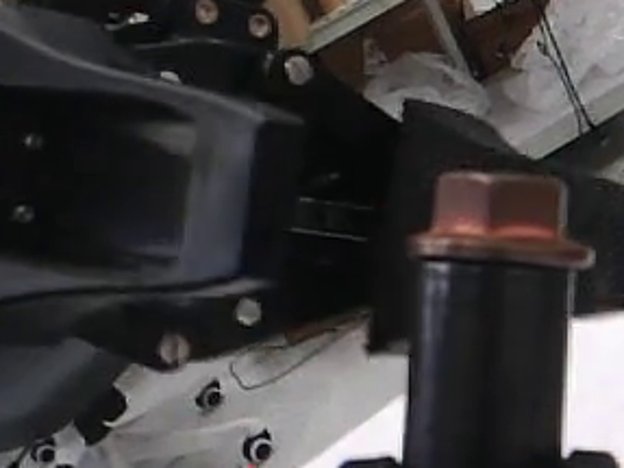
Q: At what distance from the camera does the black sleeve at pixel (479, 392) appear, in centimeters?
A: around 11.0 cm
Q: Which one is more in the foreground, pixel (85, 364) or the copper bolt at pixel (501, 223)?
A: the copper bolt at pixel (501, 223)
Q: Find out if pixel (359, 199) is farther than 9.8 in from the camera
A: no
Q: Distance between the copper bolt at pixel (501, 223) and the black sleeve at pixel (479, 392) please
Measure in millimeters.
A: around 18 mm
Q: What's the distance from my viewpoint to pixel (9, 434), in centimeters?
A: around 212.0 cm
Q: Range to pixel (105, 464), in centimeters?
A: around 247.0 cm
